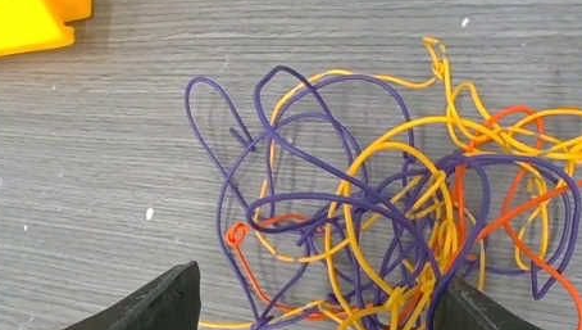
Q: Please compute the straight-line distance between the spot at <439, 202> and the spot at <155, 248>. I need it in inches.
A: approximately 5.6 inches
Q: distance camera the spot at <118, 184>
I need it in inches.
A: approximately 11.5 inches
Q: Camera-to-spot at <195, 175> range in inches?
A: approximately 10.9 inches
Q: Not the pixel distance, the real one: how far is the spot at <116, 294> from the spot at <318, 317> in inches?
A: approximately 4.3 inches
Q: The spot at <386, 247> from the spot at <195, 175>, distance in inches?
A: approximately 4.0 inches
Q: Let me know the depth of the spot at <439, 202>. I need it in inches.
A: approximately 8.6 inches
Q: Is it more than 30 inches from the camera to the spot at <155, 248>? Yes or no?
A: no
